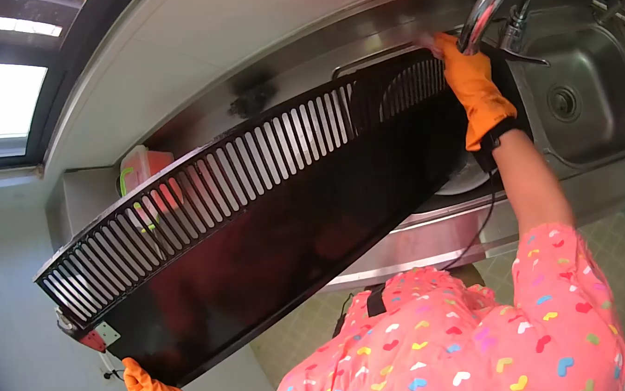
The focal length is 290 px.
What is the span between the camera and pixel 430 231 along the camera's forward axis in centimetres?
53.3

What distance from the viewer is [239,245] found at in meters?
0.517

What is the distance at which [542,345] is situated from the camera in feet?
0.438

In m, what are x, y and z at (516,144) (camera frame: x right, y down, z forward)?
(0.270, -0.068, 0.305)

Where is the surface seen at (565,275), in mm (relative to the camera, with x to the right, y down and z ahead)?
(216, 74, 167)

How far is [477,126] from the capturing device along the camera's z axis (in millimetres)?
352

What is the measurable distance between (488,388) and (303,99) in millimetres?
362

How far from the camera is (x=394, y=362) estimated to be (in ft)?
0.724

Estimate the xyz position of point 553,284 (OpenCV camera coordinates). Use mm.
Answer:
(204, 82, 172)

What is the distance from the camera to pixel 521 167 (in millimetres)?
295

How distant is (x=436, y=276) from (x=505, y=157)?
0.273 m

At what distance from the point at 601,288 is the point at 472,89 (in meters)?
0.329

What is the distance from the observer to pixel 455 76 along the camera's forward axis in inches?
14.63

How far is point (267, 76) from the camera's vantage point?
609mm

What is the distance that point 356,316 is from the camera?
47.3 centimetres

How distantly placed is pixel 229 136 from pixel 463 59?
35.5 cm
